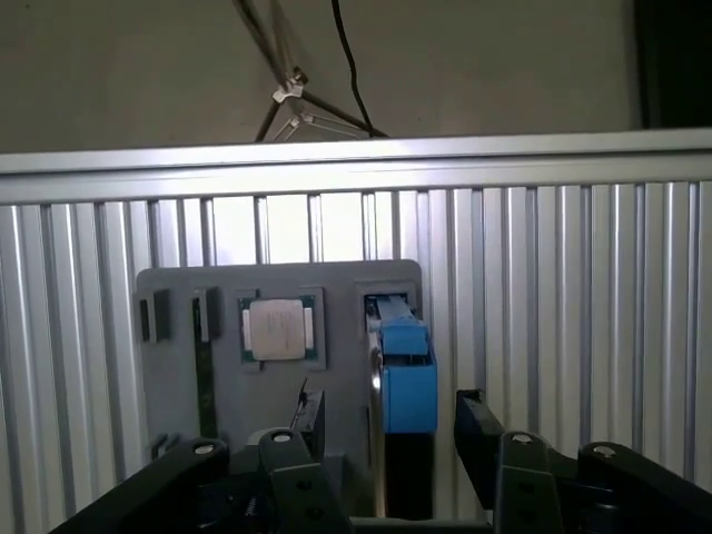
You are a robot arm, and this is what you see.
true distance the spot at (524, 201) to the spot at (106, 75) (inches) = 46.3
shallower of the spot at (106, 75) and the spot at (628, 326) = spot at (628, 326)
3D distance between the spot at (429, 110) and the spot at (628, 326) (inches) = 34.6
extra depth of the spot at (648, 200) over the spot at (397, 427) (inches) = 6.0
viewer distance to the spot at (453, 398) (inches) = 12.9
